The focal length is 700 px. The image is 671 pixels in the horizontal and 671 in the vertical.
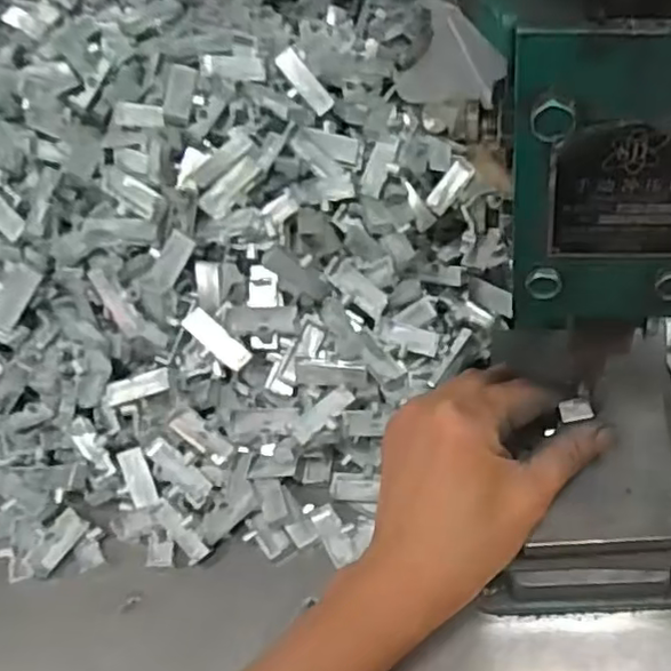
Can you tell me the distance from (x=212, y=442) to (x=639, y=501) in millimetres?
222

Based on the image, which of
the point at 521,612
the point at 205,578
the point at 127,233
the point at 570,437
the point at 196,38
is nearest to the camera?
the point at 570,437

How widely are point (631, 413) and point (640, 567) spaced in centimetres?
7.3

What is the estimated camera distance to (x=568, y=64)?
156 millimetres

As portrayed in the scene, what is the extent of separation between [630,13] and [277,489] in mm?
286

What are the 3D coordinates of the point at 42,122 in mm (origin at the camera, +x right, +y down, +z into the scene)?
(-151, -107, 461)

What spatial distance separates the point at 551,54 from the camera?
0.511 feet

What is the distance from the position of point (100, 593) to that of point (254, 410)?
12.4 centimetres

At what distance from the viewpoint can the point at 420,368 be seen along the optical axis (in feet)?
1.27

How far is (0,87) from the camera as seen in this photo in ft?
1.62

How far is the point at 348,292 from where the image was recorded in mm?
407

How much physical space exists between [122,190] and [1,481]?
17.1cm

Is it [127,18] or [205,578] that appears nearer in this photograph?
[205,578]

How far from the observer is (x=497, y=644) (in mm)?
313

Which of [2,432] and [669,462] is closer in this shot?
[669,462]

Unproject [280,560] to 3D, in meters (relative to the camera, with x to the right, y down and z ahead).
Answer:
(-0.028, 0.119, 0.365)

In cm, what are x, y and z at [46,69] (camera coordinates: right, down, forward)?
(-15.5, -14.1, 48.8)

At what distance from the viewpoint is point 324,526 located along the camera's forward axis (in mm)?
370

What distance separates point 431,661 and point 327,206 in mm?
254

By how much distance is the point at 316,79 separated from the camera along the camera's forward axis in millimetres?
471

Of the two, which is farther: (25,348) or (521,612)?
(25,348)

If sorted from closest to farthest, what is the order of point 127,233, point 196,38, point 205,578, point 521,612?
point 521,612 → point 205,578 → point 127,233 → point 196,38

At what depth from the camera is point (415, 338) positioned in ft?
1.29
